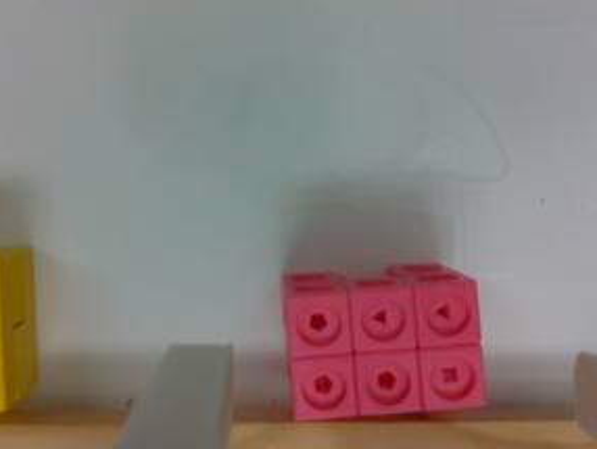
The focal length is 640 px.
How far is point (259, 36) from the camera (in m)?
0.228
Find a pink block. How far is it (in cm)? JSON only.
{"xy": [451, 370], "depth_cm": 20.1}
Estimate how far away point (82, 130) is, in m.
0.229
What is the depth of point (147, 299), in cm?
23.2
